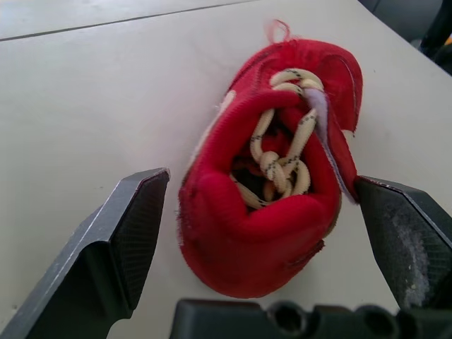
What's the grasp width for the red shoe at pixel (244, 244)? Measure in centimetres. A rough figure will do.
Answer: About 5 centimetres.
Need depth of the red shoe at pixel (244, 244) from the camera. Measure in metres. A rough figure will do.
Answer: About 0.08 metres.
